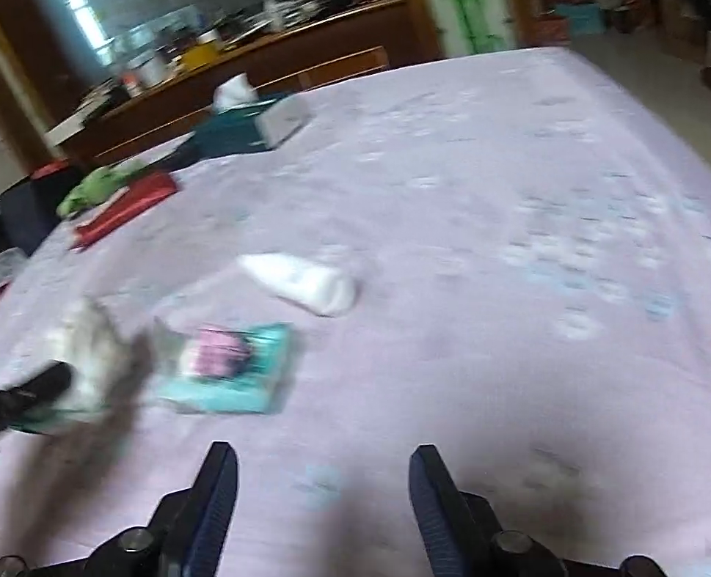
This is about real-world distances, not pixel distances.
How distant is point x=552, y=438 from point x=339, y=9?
1.10 m
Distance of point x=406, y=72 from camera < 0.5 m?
No
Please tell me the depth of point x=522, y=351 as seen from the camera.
0.21 m
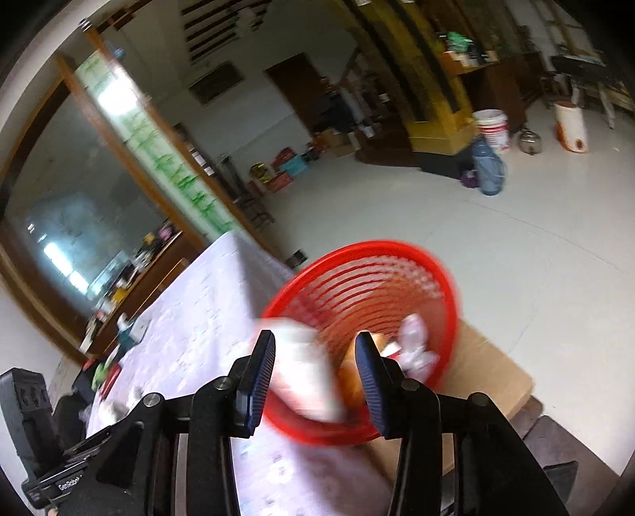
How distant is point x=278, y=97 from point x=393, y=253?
4.92 m
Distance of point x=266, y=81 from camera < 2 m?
No
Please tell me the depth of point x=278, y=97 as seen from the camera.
3.76 m
